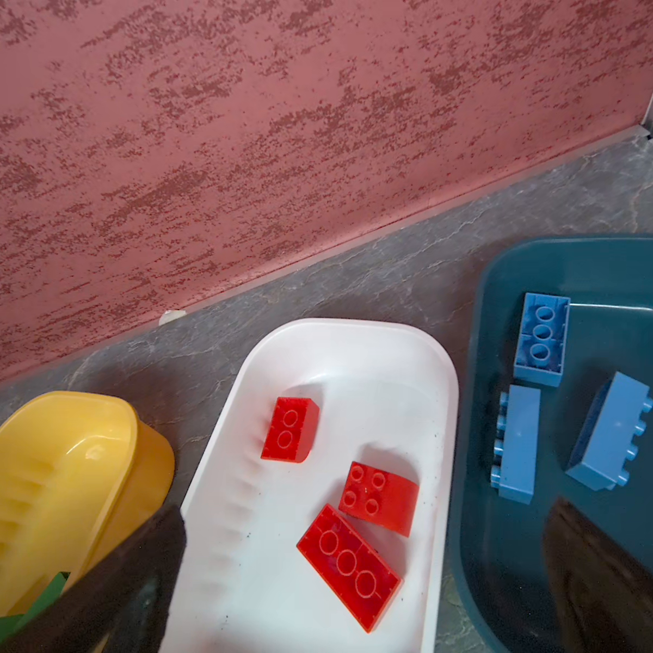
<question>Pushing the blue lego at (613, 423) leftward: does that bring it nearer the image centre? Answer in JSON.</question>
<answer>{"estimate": "yes"}</answer>
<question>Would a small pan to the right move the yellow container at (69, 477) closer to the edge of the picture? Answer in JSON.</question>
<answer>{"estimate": "yes"}</answer>
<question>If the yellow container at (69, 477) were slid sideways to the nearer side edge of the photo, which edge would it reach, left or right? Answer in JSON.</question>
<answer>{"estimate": "left"}</answer>
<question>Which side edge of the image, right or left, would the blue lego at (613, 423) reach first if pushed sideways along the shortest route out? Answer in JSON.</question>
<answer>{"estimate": "right"}</answer>
